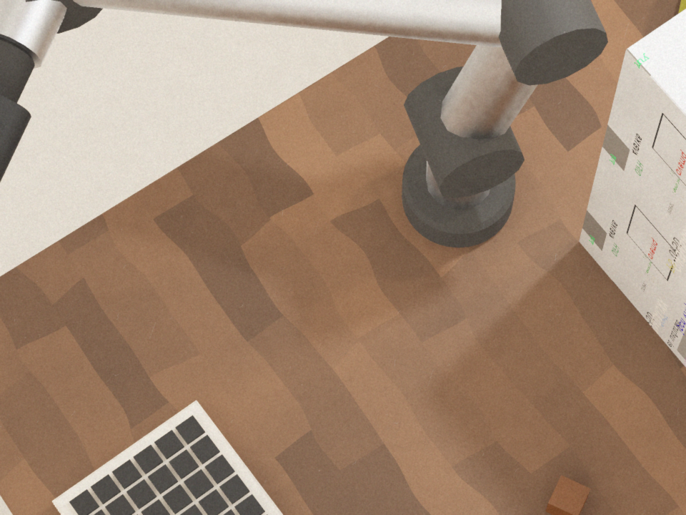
Question: How far is the cube at x=567, y=498 from me, looking through this camera?
[a] 9 ft
[b] 5 ft
Answer: [b]

Question: Between the point at x=464, y=50 and the point at x=500, y=74, which is nearer the lens?
[a] the point at x=500, y=74
[b] the point at x=464, y=50
Answer: [a]

Question: Report the depth value at the point at x=576, y=66.
[a] 2 ft
[b] 3 ft
[c] 4 ft
Answer: [c]

Question: please estimate depth for the point at x=678, y=94
[a] 4 ft
[b] 8 ft
Answer: [a]

Question: The point at x=665, y=102 is how far from the camera?
[a] 10 ft
[b] 3 ft
[c] 7 ft
[d] 4 ft
Answer: [d]

